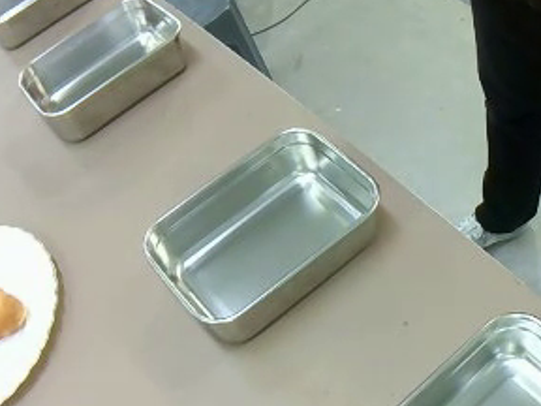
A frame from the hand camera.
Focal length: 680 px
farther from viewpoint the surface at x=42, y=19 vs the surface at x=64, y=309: the surface at x=42, y=19
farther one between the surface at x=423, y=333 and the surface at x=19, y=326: the surface at x=19, y=326
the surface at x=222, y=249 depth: 0.612m
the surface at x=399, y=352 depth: 0.512m
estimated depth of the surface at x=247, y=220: 0.622m
